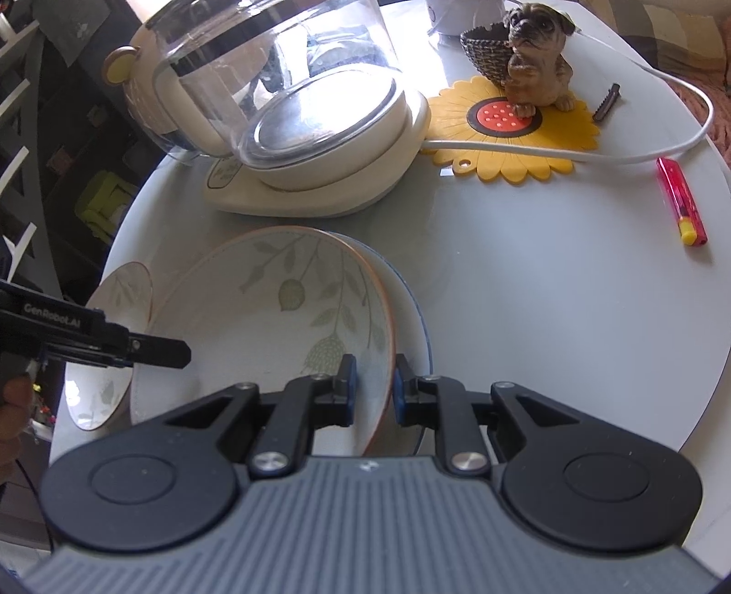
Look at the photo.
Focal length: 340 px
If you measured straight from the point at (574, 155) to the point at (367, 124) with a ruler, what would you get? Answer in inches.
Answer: 6.3 in
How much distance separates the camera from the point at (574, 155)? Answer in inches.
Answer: 8.5 in
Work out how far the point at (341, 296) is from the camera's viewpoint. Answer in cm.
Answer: 17.0 cm
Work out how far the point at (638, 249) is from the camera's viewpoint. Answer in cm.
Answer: 16.9 cm
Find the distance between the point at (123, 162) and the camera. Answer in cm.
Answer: 161.0 cm
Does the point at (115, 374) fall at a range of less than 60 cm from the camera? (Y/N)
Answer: Y
